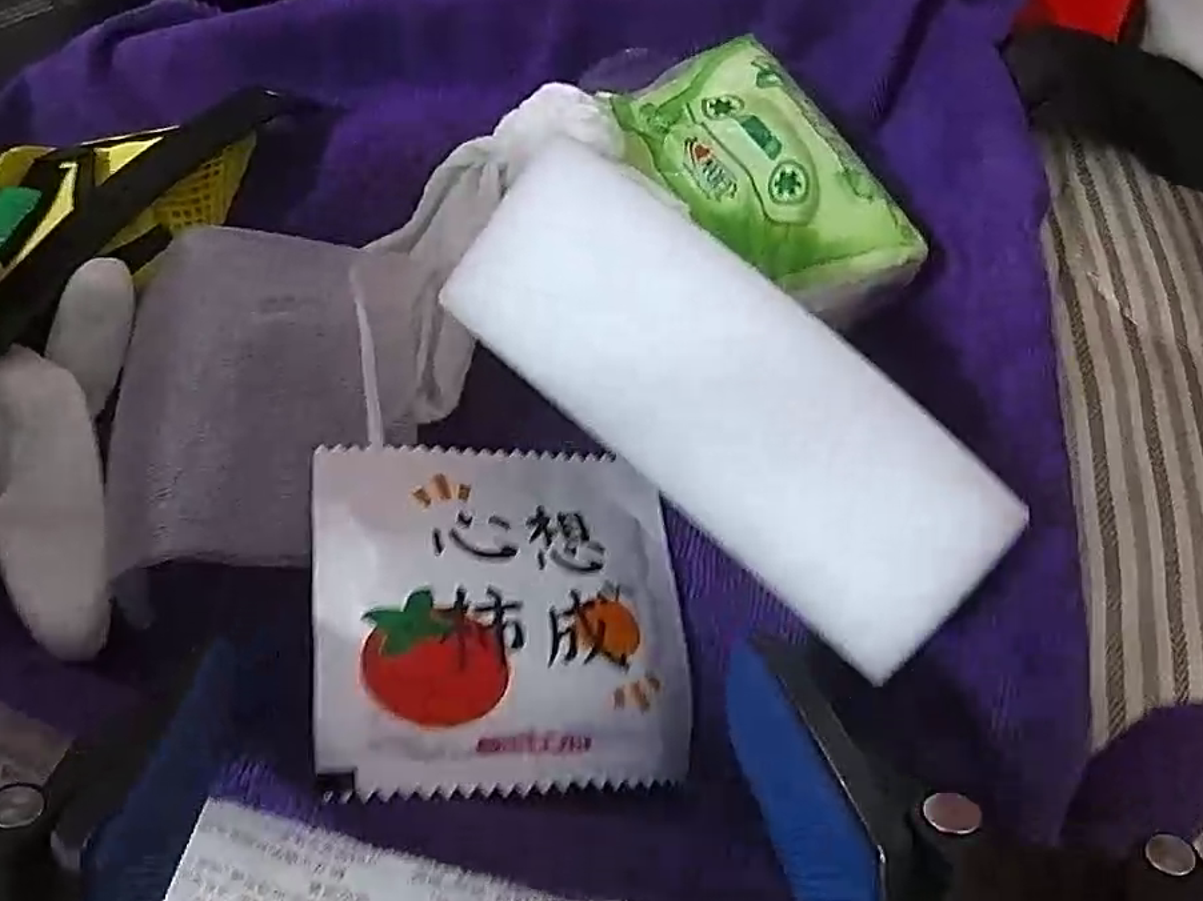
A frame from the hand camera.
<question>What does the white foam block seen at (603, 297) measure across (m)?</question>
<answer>0.030 m</answer>
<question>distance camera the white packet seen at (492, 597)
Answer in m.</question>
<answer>0.129 m</answer>
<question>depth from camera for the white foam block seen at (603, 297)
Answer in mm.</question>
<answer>106 mm</answer>
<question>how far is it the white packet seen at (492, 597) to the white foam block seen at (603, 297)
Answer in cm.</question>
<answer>5.2 cm</answer>
